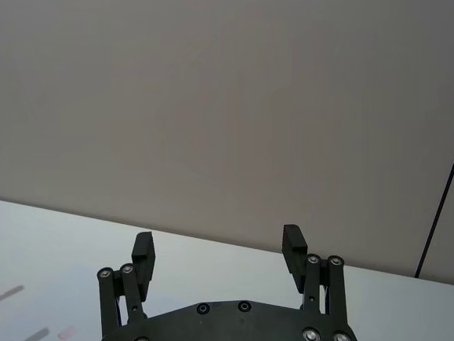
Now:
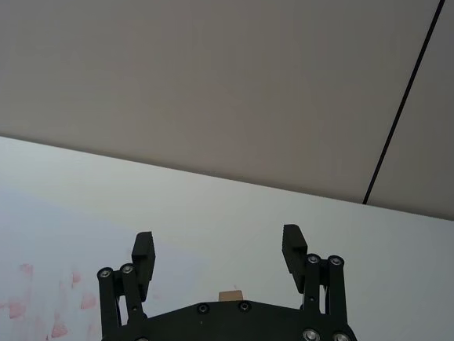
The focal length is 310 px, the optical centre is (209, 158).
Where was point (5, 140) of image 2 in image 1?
[70, 216]
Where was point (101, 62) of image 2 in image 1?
[169, 151]
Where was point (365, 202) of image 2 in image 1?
[416, 276]
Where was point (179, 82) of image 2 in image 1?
[240, 168]
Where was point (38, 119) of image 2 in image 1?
[101, 198]
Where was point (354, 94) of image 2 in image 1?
[401, 180]
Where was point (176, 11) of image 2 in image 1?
[242, 113]
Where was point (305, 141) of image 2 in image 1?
[357, 219]
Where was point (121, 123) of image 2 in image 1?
[181, 202]
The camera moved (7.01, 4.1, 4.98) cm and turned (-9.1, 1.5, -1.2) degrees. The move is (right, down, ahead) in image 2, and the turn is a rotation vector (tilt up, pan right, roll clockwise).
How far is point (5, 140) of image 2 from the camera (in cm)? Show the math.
In image 1: (70, 216)
Lens distortion: small
With the camera's turn undone = (70, 216) rotated by (9.1, -1.5, 1.2) degrees = (62, 164)
Disparity in x = 62 − 5 = 57 px
Pixels from centre = 62 − 209 = -147 px
Depth = (focal length × move right − pixels from centre × move ahead) / disparity = (310 × 7.01 − (-147) × 4.98) / 57 = (2173.1 − (-732.06)) / 57 = 2905.16 / 57 = 51.0 cm
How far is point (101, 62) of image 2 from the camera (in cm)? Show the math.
In image 1: (169, 151)
Lens distortion: small
With the camera's turn undone = (169, 151) rotated by (9.1, -1.5, 1.2) degrees = (161, 100)
Disparity in x = 161 − 101 = 60 px
Pixels from centre = 161 − 209 = -48 px
Depth = (focal length × move right − pixels from centre × move ahead) / disparity = (310 × 7.01 − (-48) × 4.98) / 60 = (2173.1 − (-239.04)) / 60 = 2412.14 / 60 = 40.2 cm
